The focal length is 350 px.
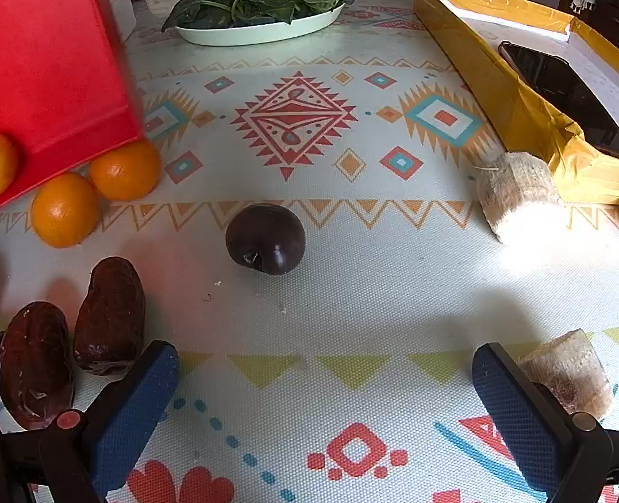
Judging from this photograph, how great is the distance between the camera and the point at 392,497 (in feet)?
0.290

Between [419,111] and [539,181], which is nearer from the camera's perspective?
[539,181]

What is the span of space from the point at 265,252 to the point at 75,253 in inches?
4.10

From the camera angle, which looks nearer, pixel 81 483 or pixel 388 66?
pixel 81 483

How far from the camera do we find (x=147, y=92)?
9.13 inches

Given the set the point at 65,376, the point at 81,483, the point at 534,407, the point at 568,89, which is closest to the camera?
the point at 81,483

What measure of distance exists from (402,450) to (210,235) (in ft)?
0.374

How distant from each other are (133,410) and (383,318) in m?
0.089

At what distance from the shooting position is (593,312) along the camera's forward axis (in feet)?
0.386

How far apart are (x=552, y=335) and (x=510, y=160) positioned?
74 mm

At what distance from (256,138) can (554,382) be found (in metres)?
0.179

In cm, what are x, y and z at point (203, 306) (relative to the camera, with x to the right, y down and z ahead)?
(-4.1, 2.1, 13.0)

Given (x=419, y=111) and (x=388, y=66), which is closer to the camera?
(x=419, y=111)

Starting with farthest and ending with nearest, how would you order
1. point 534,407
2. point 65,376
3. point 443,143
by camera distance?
1. point 443,143
2. point 65,376
3. point 534,407

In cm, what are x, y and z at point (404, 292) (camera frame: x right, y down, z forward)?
(3.6, 1.6, 13.0)

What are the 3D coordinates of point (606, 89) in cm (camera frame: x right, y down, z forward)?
(30.5, -16.7, 23.8)

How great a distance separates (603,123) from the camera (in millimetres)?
179

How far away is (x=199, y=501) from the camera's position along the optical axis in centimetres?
8.9

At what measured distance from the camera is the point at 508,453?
0.301ft

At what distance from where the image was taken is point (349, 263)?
13.9cm

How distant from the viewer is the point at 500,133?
0.593 ft

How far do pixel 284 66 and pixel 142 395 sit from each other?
239 mm

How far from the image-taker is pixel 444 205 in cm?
15.5
